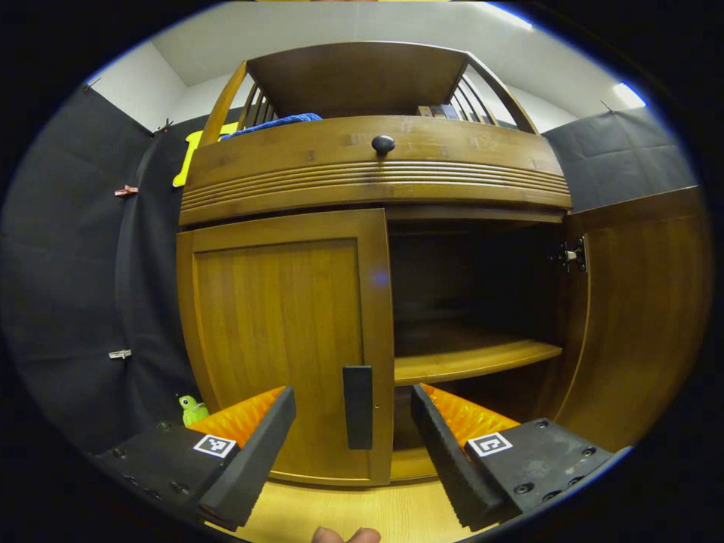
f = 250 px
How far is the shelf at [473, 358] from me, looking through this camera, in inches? Approx. 11.5 inches.
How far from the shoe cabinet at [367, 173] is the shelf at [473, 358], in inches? Approx. 12.1 inches.
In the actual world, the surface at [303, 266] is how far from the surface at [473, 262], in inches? Approx. 19.6 inches.
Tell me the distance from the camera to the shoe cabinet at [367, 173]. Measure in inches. Approx. 10.1 inches.
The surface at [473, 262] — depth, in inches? Approx. 23.5 inches.
